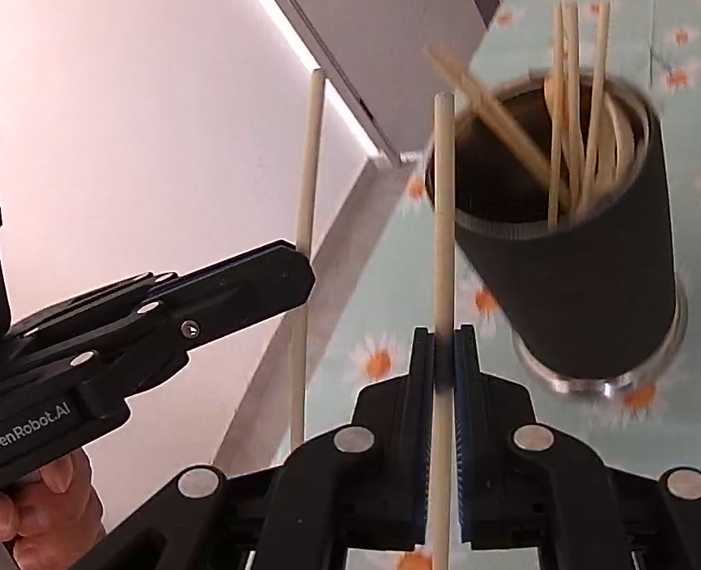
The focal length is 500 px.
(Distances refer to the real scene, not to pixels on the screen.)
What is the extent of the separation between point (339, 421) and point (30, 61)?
1.24 metres

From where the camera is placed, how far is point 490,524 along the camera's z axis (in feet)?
0.23

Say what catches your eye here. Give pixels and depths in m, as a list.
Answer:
- black utensil cup [575, 251]: 0.172 m

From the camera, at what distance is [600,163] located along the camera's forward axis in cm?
21.2

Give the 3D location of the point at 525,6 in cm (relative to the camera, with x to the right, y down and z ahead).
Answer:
(22.6, -37.4, 56.1)

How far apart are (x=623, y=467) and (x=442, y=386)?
0.19m

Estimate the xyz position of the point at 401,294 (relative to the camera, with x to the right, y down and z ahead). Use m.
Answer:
(0.041, 0.008, 0.409)

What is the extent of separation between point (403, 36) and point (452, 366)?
1.50 m

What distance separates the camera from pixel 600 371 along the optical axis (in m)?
0.26

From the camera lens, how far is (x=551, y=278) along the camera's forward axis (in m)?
0.19

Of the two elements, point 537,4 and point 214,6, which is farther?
point 214,6

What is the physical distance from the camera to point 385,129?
1834mm

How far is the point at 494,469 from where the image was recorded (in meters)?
0.08

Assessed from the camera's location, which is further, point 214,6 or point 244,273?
point 214,6

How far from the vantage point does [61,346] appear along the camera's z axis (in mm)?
120

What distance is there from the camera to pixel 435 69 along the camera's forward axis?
1.46 metres

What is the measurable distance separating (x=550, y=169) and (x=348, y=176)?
5.777 feet
